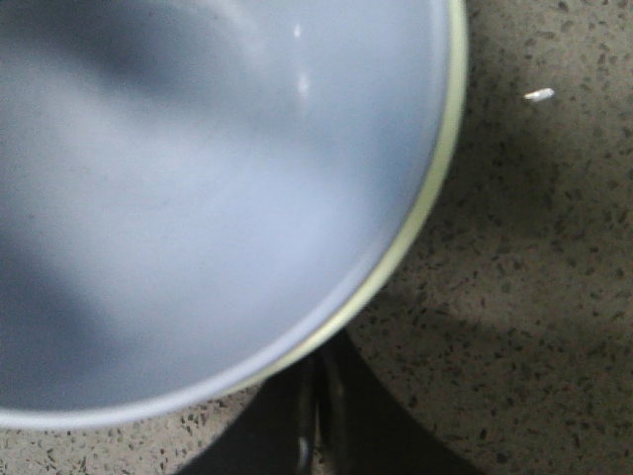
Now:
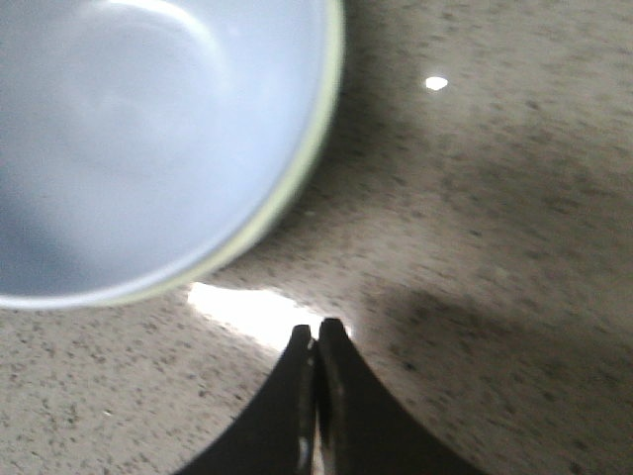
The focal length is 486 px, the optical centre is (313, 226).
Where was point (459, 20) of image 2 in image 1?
[575, 13]
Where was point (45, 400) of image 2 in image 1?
[51, 455]
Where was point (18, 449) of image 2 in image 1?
out of view
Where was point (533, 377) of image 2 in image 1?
out of view
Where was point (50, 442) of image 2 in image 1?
out of view
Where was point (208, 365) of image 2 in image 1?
hidden
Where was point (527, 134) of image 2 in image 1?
out of view
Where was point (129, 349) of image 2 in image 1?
hidden
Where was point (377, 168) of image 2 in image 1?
[462, 199]
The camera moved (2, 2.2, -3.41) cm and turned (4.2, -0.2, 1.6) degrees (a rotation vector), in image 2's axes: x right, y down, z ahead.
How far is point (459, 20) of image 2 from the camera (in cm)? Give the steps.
Same point in image 1: (575, 13)
Lens distortion: small
Corrected for the turn = (575, 13) rotated by (-4.2, 0.2, -1.6) degrees = (564, 47)
Parallax in x = 564 - 459 = 105 px
Pixels from centre = 564 - 313 = 251 px
Depth = (focal length * move right - pixels from centre * move ahead) / parallax = (486 * 2 - 251 * (-3.41)) / 105 = (972 - (-855.91)) / 105 = 1827.91 / 105 = 17.4 cm
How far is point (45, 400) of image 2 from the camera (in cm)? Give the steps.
Same point in image 1: (51, 455)
Lens distortion: small
Corrected for the turn = (51, 455) rotated by (-4.2, 0.2, -1.6) degrees = (50, 507)
Parallax in y = 507 - 400 = 107 px
Pixels from centre = 507 - 226 = 281 px
Depth = (focal length * move down - pixels from centre * move ahead) / parallax = (486 * 2.2 - 281 * (-3.41)) / 107 = (1069.2 - (-958.21)) / 107 = 2027.41 / 107 = 18.9 cm
